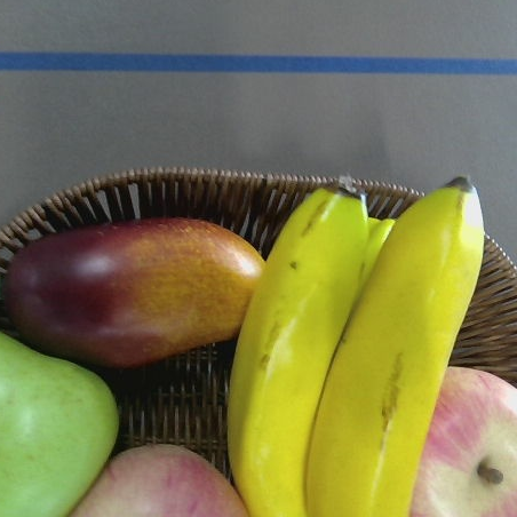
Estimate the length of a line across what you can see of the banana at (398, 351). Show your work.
Physical size ≈ 3.9 cm
Edges: (344, 335), (446, 365)
Size in the image = √((446 - 344)² + (365 - 335)²) = 106 px
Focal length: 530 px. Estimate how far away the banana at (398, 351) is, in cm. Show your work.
Depth = focal length × physical size / size in the image = 530 × 3.9 / 106 = 19.5 cm
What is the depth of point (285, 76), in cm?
30.8
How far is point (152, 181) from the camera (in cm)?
24.7
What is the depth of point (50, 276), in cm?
21.2
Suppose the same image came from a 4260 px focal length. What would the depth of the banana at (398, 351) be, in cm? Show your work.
Depth = focal length × physical size / size in the image = 4260 × 3.9 / 106 = 156.7 cm
